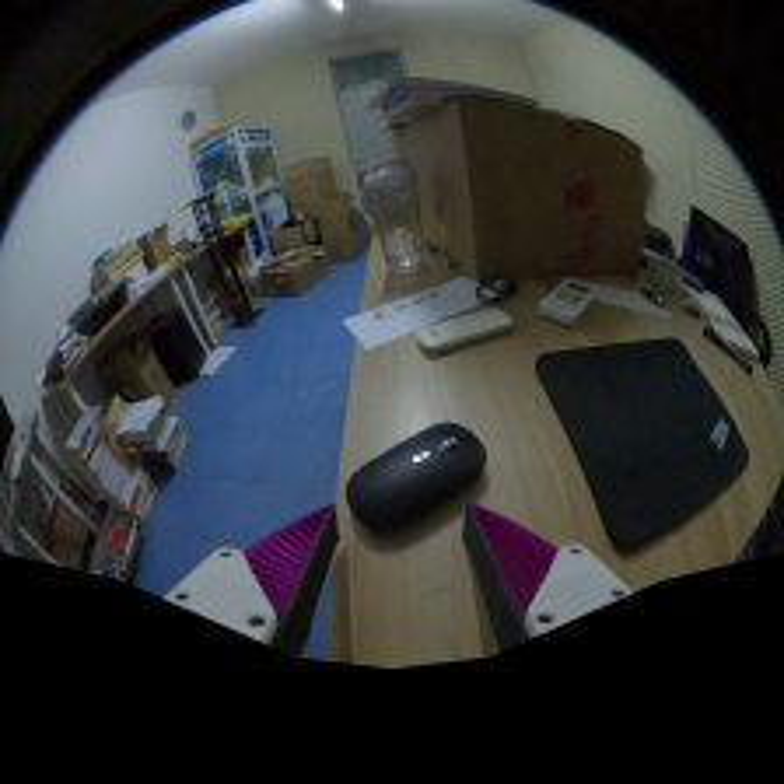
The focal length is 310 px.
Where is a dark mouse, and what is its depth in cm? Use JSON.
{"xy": [421, 470], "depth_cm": 19.4}
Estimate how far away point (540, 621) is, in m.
0.057
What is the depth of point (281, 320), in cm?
215.4
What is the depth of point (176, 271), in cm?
153.8
